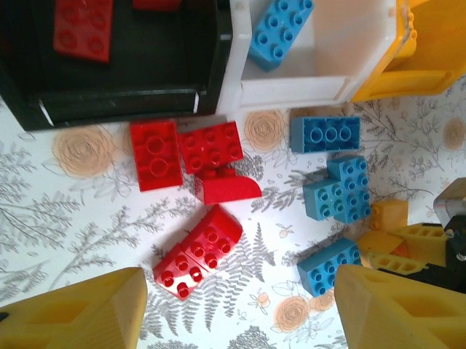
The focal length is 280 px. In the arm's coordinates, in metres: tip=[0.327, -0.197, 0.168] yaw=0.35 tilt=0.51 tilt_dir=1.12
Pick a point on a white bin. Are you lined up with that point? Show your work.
White bin: at (291, 91)
Going straight down, the gripper lands at: (170, 200)
Error right in the image ≈ 0.087 m
Error up in the image ≈ 0.084 m
Image right, in the arm's axes = (cos(yaw), sin(yaw)) = (cos(0.35), sin(0.35)) = (0.939, 0.343)
Image up, in the arm's axes = (-sin(yaw), cos(yaw)) = (-0.343, 0.939)
Move = error right · image right + error up · image up = 0.087 · (0.939, 0.343) + 0.084 · (-0.343, 0.939) = (0.053, 0.109) m
New position = tip + move = (0.327, -0.197) + (0.053, 0.109) = (0.380, -0.088) m
Length of the move = √(0.053² + 0.109²) = 0.121 m
Lined up (within 0.02 m)? 0.121 ≥ 0.02, so no
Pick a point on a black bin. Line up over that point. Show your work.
Black bin: at (131, 102)
Going straight down, the gripper lands at: (170, 200)
Error right in the image ≈ -0.028 m
Error up in the image ≈ 0.072 m
Image right, in the arm's axes = (cos(yaw), sin(yaw)) = (cos(0.35), sin(0.35)) = (0.939, 0.343)
Image up, in the arm's axes = (-sin(yaw), cos(yaw)) = (-0.343, 0.939)
Move = error right · image right + error up · image up = -0.028 · (0.939, 0.343) + 0.072 · (-0.343, 0.939) = (-0.051, 0.058) m
New position = tip + move = (0.327, -0.197) + (-0.051, 0.058) = (0.276, -0.139) m
Length of the move = √((-0.051)² + 0.058²) = 0.077 m
Lined up before the move (within 0.02 m)? 0.077 ≥ 0.02, so no
